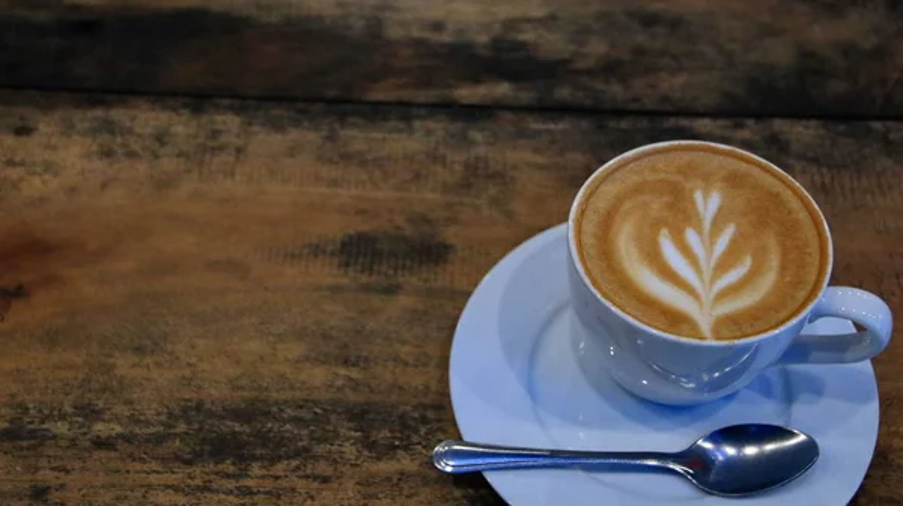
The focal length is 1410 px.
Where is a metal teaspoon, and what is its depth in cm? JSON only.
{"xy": [696, 463], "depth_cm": 50.0}
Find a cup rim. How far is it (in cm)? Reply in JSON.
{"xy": [685, 338], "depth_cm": 47.2}
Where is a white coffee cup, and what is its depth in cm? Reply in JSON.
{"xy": [715, 360], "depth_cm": 47.9}
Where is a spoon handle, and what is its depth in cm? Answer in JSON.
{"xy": [533, 457], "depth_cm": 49.5}
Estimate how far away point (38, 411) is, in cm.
52.6
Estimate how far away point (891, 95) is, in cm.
64.0
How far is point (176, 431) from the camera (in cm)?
52.2
